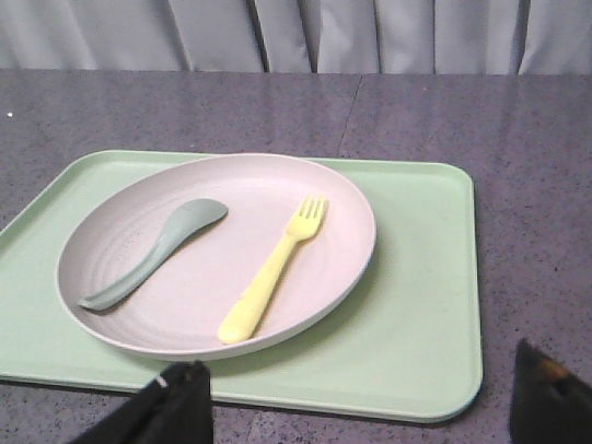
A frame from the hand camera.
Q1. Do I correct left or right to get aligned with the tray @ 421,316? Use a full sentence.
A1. Horizontally, the tray @ 421,316 is offset from the gripper to the right.

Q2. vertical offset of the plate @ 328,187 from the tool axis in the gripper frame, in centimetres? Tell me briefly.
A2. You'd move 3.7 cm down.

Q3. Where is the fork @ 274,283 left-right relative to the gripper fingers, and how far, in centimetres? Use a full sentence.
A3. The side offset from the fingertips to the fork @ 274,283 works out to 5.6 cm to the left.

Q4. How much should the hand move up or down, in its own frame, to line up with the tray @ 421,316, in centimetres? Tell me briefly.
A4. Move the gripper 9.6 cm down.

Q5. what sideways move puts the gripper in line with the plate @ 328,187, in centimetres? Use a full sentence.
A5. For the fingers to line up with the plate @ 328,187, the hand should shift 2.0 cm to the left.

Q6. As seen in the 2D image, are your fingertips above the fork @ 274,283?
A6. No.

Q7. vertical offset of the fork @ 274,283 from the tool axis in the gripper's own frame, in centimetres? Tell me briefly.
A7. Shift 8.4 cm down.

